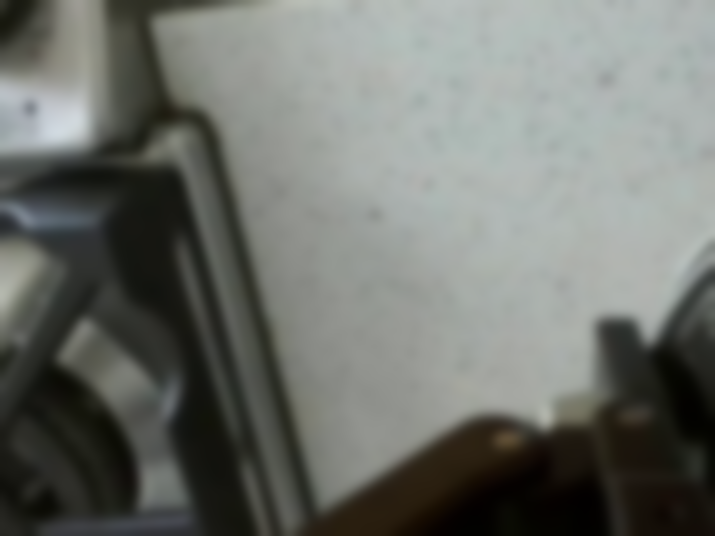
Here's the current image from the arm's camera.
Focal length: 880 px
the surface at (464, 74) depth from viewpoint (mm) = 261
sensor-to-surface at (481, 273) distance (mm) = 285
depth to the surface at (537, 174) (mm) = 264
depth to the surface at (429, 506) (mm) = 104
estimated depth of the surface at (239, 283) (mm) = 318
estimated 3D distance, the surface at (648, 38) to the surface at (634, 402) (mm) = 143
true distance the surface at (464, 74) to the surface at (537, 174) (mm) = 37
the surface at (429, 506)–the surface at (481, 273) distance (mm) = 186
